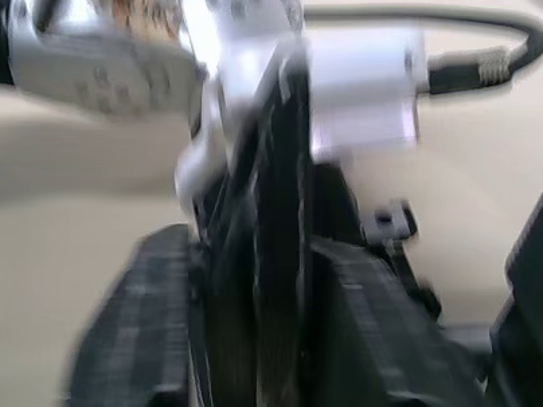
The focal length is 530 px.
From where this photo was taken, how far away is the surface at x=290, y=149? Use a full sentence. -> The camera is separated from the surface at x=290, y=149 by 71 millimeters.
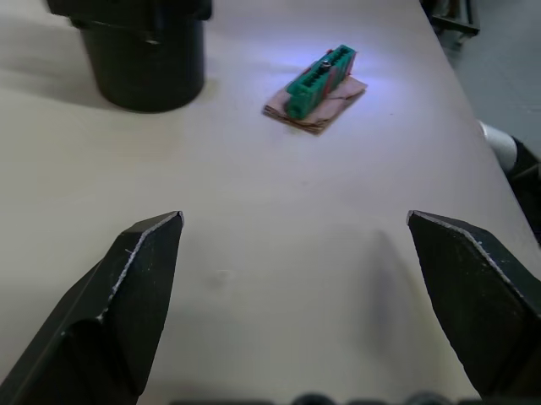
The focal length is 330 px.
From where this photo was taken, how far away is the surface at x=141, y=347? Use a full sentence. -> The camera is separated from the surface at x=141, y=347 by 69 millimeters.
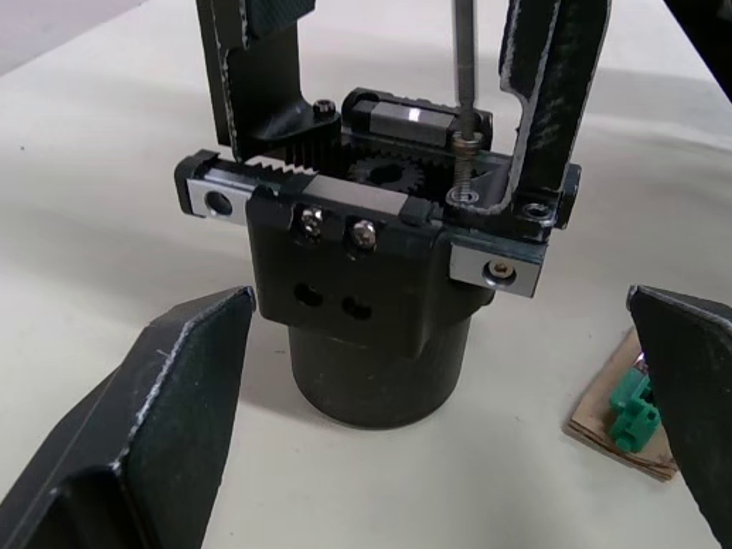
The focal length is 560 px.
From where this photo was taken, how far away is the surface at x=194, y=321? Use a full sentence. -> The camera is separated from the surface at x=194, y=321 by 78 millimeters.
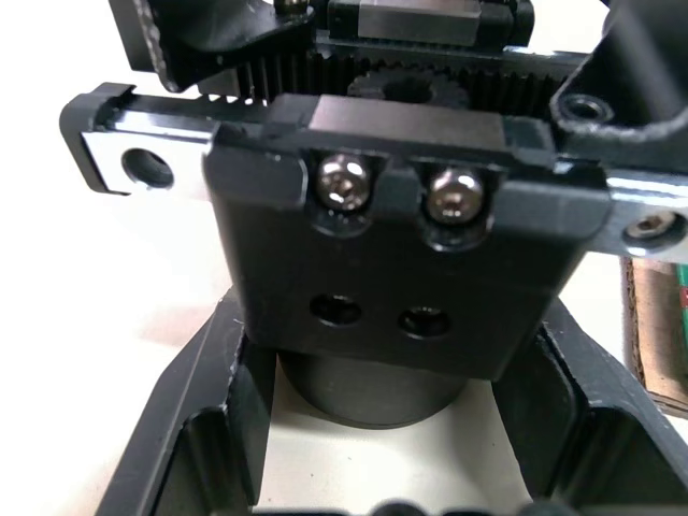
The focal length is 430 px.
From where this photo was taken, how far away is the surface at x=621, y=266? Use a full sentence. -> The camera is separated from the surface at x=621, y=266 by 119 millimeters.
